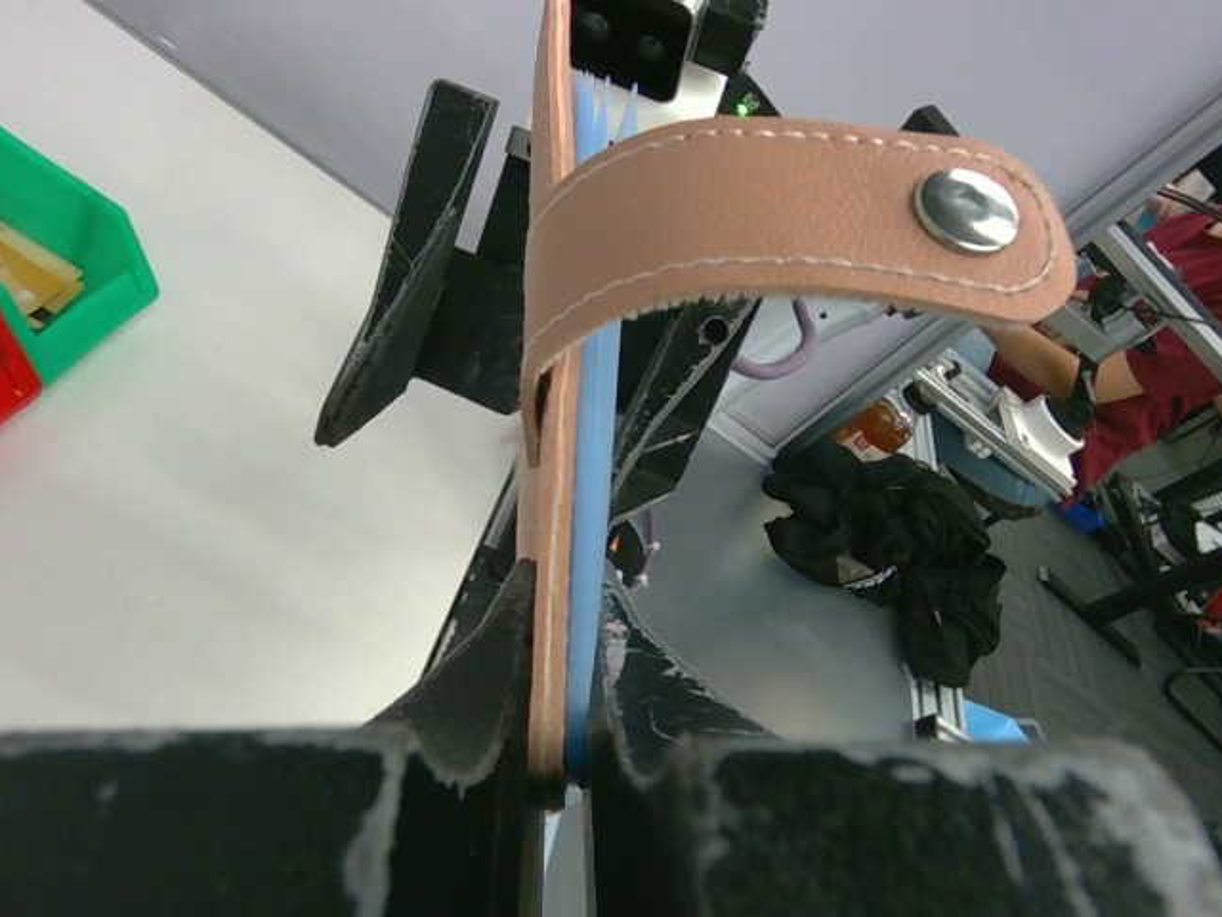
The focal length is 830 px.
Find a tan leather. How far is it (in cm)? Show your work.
Position in the image: (726, 205)
Edge pixels: (527, 309), (1032, 175)
Span in the image = √((1032 - 527)² + (309 - 175)²) = 522 px
True span ≈ 4.9 cm
Distance = focal length · true span / span in the image = 830 · 4.9 / 522 = 7.8 cm
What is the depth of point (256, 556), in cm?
56.0
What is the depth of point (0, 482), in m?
0.492
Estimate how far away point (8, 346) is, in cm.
48.3
